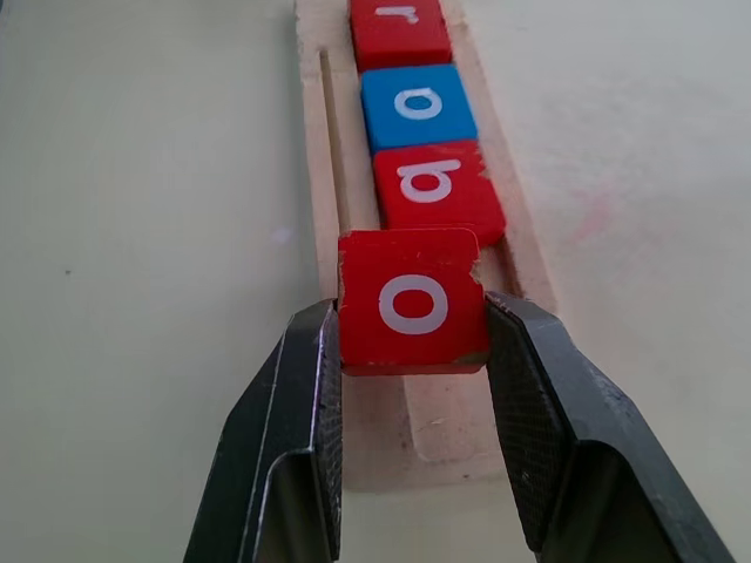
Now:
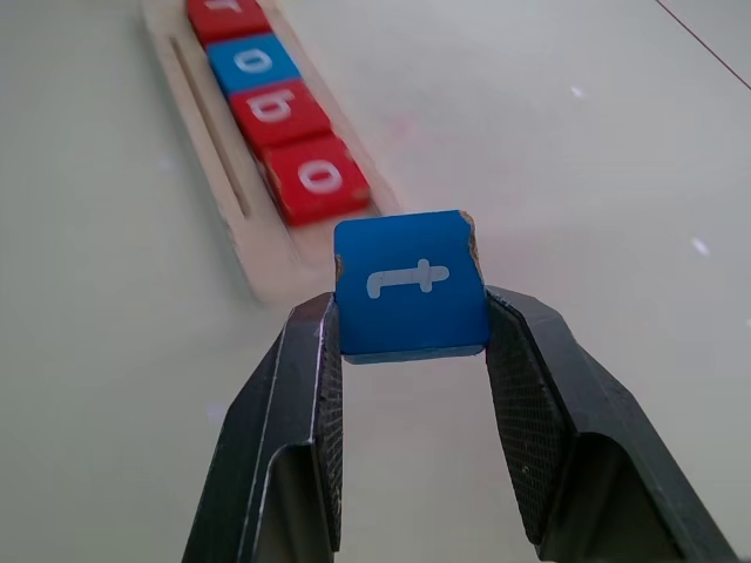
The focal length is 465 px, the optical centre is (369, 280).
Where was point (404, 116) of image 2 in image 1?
[608, 215]
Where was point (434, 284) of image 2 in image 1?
moved
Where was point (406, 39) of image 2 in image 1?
[632, 89]
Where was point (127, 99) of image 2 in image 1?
[251, 126]
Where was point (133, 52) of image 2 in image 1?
[273, 61]
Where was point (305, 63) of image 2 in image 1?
[485, 109]
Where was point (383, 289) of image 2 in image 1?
moved
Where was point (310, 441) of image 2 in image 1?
on the gripper
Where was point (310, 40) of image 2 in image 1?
[497, 73]
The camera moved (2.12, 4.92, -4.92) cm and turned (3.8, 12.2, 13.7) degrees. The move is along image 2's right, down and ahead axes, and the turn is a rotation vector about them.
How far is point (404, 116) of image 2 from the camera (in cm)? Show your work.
Match in image 1: (608, 215)
Lens distortion: small
Corrected for the turn = (608, 215) rotated by (-3.8, -12.2, -13.7) degrees = (477, 211)
Disparity in y = 211 - 116 = 95 px
Pixels from centre = 211 - 280 = -69 px
Depth = (focal length * move down - pixels from centre * move ahead) / disparity = (465 * 4.92 - (-69) * (-4.92)) / 95 = (2287.8 - 339.48) / 95 = 1948.32 / 95 = 20.5 cm
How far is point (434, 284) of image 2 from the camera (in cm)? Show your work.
Match in image 1: it moved, so can't triangulate
Estimated depth: about 9.8 cm
